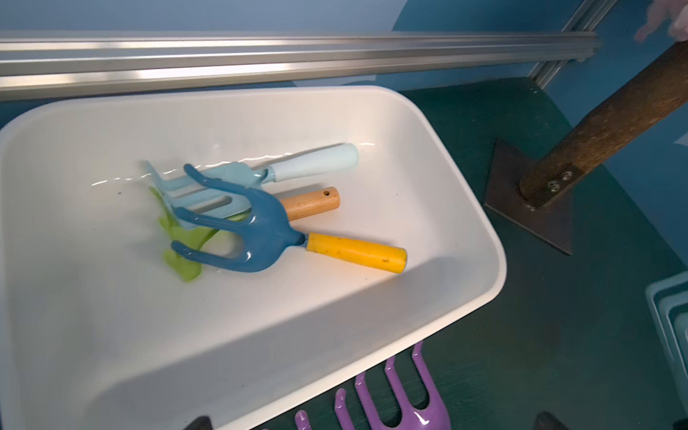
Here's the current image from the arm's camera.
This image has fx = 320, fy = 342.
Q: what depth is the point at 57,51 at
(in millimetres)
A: 261 mm
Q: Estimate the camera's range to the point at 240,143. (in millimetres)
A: 329 mm
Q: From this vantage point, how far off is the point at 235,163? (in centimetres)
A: 32.4 cm
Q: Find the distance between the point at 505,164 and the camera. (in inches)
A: 17.4 in
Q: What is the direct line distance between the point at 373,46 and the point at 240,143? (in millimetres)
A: 181 mm
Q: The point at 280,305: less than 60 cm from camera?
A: yes
